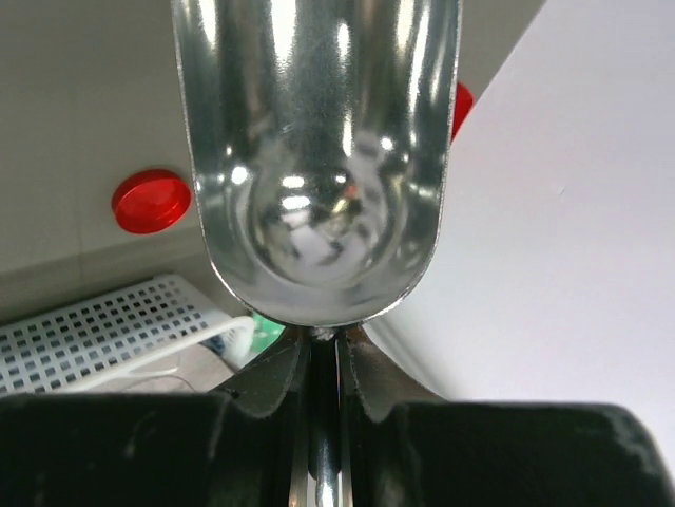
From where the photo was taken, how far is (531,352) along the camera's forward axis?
0.644m

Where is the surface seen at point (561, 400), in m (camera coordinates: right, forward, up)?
(0.343, 0.627, -0.220)

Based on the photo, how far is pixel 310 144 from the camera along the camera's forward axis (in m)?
0.099

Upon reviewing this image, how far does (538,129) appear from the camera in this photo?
0.552 meters

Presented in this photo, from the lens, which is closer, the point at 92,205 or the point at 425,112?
the point at 425,112

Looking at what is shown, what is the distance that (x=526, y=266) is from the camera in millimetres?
612

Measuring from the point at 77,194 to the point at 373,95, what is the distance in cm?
29.6

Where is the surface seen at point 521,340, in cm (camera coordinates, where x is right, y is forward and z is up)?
(29.1, 65.0, -13.2)

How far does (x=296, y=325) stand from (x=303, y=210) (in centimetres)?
3.2

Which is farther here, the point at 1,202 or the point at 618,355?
the point at 618,355

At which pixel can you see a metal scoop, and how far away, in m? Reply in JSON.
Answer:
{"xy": [316, 158], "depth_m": 0.100}

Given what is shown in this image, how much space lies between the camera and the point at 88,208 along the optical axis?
12.78 inches

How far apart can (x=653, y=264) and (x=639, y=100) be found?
19.4 centimetres

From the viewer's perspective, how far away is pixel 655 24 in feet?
1.445

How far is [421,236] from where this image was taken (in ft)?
0.351

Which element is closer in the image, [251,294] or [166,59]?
[251,294]

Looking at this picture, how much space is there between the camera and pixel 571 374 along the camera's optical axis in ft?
1.988

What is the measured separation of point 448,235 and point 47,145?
0.573 meters
